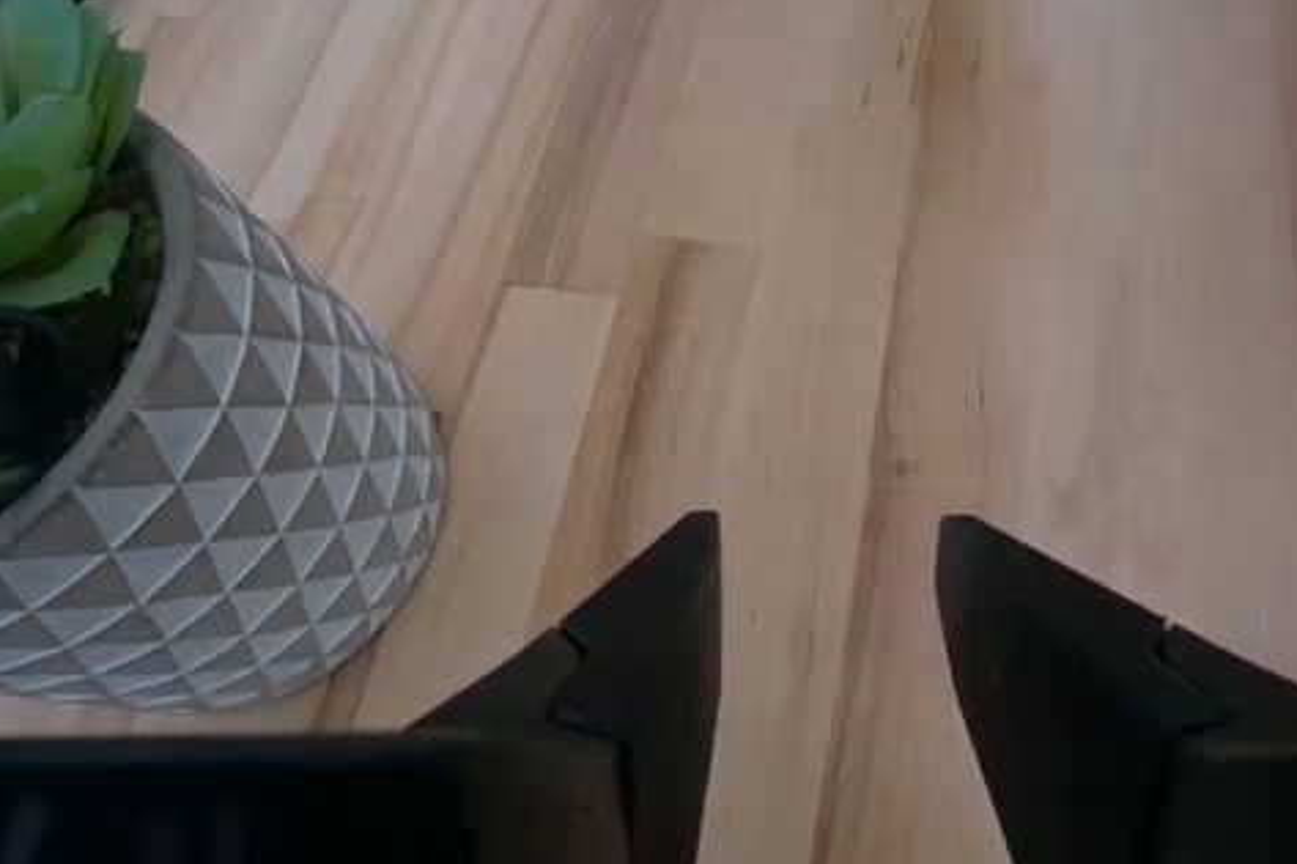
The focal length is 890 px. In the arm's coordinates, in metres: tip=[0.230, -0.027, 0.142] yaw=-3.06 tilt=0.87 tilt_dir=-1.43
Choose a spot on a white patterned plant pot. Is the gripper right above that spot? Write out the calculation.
White patterned plant pot: at (204, 560)
Spot straight below the gripper: (830, 754)
Error right in the picture ≈ -0.135 m
Error up in the picture ≈ 0.029 m
Picture right, in the arm's axes = (cos(yaw), sin(yaw)) = (cos(-3.06), sin(-3.06)) = (-0.997, -0.082)
Picture up, in the arm's axes = (-sin(yaw), cos(yaw)) = (0.082, -0.997)
Move = error right × picture right + error up × picture up = -0.135 × (-0.997, -0.082) + 0.029 × (0.082, -0.997) = (0.137, -0.018) m
Goal = tip + move = (0.230, -0.027) + (0.137, -0.018) = (0.367, -0.045) m
Distance to move = √(0.137² + (-0.018)²) = 0.138 m
Lined up (within 0.02 m)? 0.138 ≥ 0.02, so no
